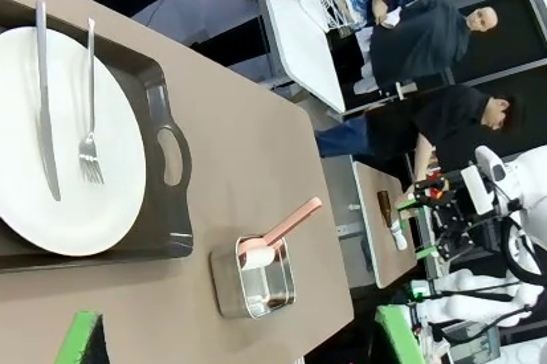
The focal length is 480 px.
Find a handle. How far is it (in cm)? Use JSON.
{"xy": [315, 203], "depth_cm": 72.7}
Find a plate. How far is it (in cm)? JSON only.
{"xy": [94, 216], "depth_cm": 50.8}
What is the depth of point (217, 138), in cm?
83.3
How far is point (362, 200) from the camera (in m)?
2.169
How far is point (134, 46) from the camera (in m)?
0.683
